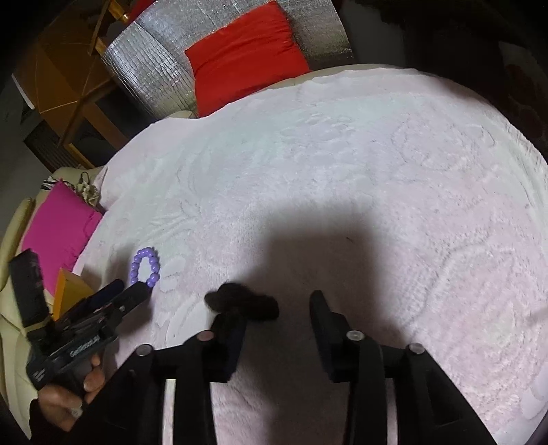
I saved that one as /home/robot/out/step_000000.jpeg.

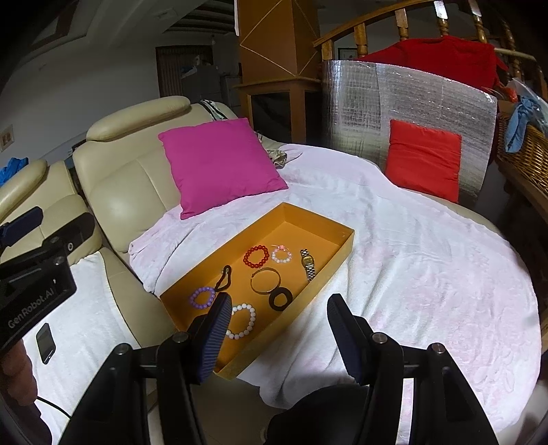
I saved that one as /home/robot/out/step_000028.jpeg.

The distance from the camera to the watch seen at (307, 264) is 42cm.
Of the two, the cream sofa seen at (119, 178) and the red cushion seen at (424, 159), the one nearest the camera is the cream sofa.
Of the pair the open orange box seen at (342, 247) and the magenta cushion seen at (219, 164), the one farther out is the magenta cushion.
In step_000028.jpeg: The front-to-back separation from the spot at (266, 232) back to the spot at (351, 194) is 19cm.
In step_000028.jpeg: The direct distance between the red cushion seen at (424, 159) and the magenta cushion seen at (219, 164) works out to 91cm.
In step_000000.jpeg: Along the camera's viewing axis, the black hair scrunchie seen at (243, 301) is 13cm out.
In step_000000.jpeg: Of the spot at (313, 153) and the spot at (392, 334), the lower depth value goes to the spot at (392, 334).
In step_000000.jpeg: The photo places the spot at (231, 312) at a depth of 10cm.
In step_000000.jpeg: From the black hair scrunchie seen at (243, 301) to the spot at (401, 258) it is 10cm.
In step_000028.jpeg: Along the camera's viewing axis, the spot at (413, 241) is 46cm out.
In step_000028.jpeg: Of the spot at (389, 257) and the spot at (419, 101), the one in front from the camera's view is the spot at (389, 257).
